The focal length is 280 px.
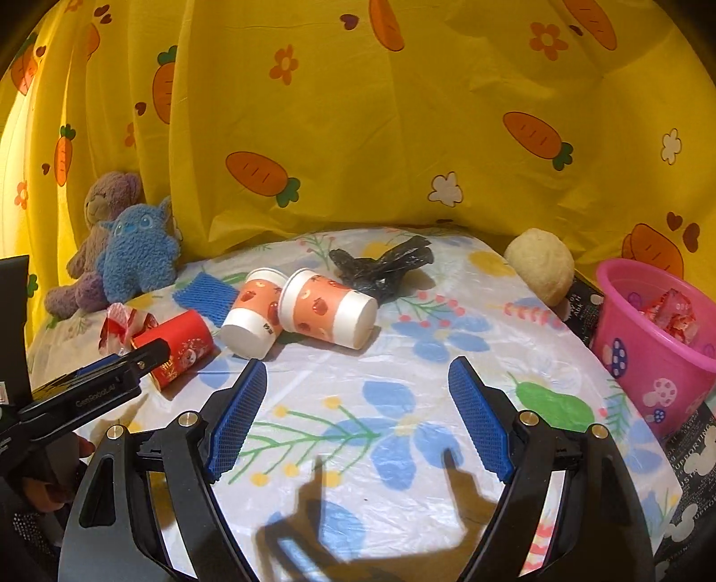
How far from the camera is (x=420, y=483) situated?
0.15 meters

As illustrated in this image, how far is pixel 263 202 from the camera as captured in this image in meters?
0.53

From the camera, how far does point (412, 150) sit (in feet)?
1.25

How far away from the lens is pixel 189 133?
35.0 centimetres

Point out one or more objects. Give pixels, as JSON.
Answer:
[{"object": "pink bucket", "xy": [649, 363]}]

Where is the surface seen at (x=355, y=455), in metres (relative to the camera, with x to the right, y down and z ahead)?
(0.000, 0.115, 0.173)

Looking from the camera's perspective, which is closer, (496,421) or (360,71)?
(496,421)

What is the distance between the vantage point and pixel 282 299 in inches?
10.48

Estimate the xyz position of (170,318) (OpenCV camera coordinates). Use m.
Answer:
(-0.287, 0.038, 0.359)

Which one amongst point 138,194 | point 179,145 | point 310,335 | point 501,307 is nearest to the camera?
point 310,335

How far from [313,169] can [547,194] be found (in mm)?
486

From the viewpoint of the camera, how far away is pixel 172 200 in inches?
17.34

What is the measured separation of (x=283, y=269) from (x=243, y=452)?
0.32m

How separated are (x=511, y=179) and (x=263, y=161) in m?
0.49

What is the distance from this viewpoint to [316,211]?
513mm

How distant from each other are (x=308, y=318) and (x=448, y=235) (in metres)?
0.33

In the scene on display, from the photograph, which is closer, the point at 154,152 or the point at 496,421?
the point at 496,421

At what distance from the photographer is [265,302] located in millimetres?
266
